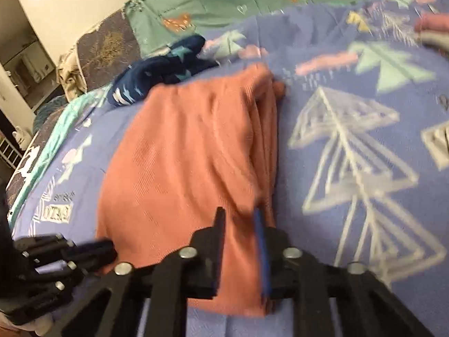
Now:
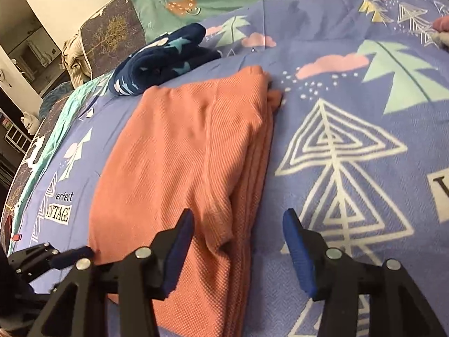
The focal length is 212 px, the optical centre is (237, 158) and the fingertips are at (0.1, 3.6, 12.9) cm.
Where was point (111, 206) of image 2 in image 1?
[121, 197]
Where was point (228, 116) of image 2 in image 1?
[237, 105]
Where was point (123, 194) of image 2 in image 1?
[134, 182]
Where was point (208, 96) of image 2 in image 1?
[217, 89]
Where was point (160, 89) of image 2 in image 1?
[167, 88]
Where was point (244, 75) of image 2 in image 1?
[250, 71]
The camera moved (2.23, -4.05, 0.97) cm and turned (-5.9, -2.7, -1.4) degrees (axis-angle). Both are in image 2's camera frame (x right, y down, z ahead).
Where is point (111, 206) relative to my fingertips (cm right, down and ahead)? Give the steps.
Match in image 1: (121, 197)
Lens distortion: too large to triangulate
Depth: about 18.6 cm
Right of the camera: about -13.0 cm
Down from the camera: about 5.0 cm
Offset = (right, down, depth) - fingertips = (-13.0, 5.0, 18.6) - (0.1, 3.6, 12.9) = (-13.1, 1.4, 5.7) cm
Between the fingers? no
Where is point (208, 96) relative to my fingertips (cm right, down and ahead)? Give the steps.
Match in image 1: (217, 89)
Lens distortion: small
Without the rotation = (217, 89) rotated by (5.9, 2.7, 1.4) degrees = (228, 64)
Parallax in y = 64 - 96 = -32 px
Pixels from centre = 64 - 158 = -94 px
Depth = (focal length * move down - pixels from centre * move ahead) / parallax = (212 * (-4.05) - (-94) * 0.97) / (-32) = (-858.6 - (-91.18)) / (-32) = -767.42 / (-32) = 24.0 cm
Right of the camera: about -3.4 cm
Down from the camera: about -7.4 cm
Offset = (right, down, depth) - fingertips = (-3.4, -7.4, 24.0) - (0.1, 3.6, 12.9) = (-3.5, -11.0, 11.1) cm
Between the fingers? no
